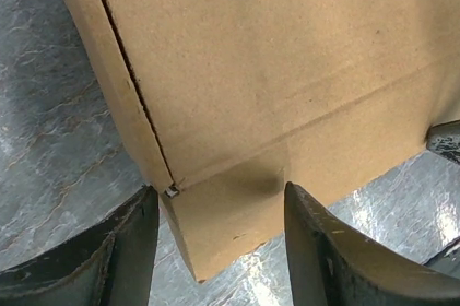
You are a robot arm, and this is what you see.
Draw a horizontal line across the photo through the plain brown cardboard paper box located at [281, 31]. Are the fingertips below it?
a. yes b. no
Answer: a
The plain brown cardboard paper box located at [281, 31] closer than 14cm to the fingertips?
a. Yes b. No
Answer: a
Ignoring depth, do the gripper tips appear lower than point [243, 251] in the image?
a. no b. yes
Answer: a
